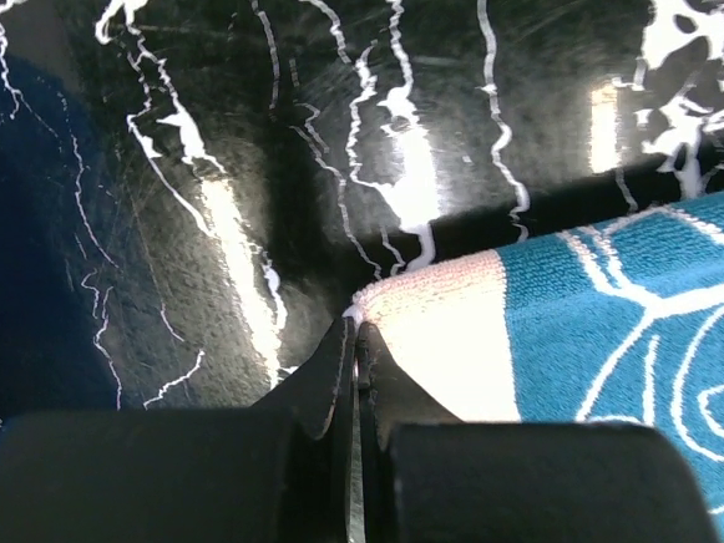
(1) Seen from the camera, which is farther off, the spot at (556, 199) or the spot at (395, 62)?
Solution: the spot at (556, 199)
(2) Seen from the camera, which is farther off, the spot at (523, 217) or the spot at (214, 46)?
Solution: the spot at (523, 217)
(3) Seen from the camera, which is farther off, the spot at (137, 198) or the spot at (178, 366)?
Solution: the spot at (178, 366)
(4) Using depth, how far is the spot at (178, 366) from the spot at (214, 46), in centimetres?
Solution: 10.9 centimetres
